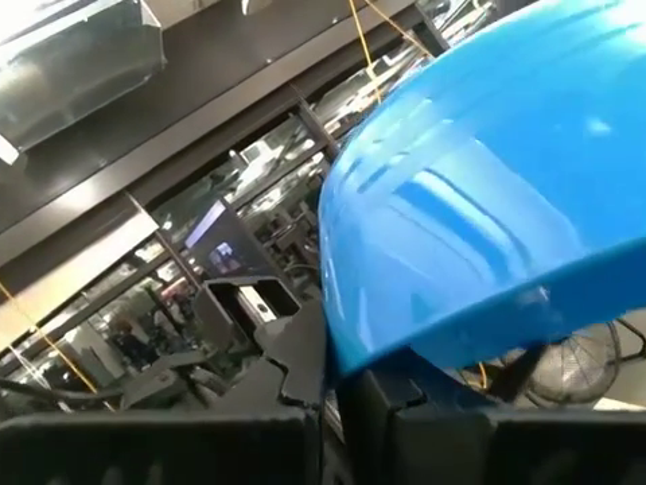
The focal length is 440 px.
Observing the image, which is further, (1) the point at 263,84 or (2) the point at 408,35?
(2) the point at 408,35

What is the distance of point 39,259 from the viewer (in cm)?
309.1

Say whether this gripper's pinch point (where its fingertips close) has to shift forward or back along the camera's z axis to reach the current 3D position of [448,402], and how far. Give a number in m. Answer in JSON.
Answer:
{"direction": "back", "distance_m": 0.049}

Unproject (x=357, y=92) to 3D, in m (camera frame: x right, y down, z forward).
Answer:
(0.284, -1.286, 3.778)

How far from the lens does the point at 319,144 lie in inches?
143.27

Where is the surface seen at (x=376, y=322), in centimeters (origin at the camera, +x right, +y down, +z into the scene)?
(0.9, 1.5, 8.1)

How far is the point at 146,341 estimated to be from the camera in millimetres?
3295

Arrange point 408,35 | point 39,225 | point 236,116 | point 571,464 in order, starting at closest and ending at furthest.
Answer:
point 571,464, point 39,225, point 236,116, point 408,35

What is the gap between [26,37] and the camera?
2.21 metres

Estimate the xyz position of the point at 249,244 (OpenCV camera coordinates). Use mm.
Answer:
(-155, 4, 906)

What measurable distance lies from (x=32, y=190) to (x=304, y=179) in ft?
6.68

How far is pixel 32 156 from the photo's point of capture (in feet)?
9.81

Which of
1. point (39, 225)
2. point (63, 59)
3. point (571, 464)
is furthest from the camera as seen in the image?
point (39, 225)

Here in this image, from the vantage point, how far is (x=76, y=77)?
8.773ft

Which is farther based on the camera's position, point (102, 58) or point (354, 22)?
point (354, 22)

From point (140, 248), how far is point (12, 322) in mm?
1025

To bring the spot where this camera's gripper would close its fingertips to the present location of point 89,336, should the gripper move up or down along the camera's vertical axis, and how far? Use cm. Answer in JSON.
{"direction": "down", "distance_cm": 69.0}

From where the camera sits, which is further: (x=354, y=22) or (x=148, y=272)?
(x=354, y=22)

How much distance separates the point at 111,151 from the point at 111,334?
1.39 m

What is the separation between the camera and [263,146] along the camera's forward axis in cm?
358.3

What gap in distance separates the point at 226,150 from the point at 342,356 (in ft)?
11.63

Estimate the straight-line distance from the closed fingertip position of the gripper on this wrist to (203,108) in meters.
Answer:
3.54

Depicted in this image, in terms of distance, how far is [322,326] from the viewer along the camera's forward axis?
0.09 meters

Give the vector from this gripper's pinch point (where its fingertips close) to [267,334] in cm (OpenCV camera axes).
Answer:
(-2.8, 2.3, 8.6)

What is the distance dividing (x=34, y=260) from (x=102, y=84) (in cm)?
139.4

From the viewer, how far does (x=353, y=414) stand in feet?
0.26

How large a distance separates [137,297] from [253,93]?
185.0 centimetres
